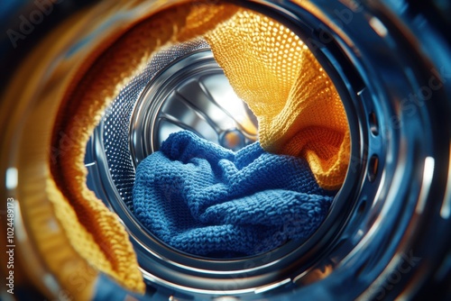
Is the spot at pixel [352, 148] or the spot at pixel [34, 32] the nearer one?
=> spot at pixel [34, 32]
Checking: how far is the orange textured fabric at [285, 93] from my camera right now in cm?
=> 79
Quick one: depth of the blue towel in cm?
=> 78
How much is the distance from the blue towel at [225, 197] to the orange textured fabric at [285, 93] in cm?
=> 17
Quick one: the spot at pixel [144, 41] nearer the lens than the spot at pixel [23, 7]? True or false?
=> false
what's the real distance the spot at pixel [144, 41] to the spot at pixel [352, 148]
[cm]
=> 28
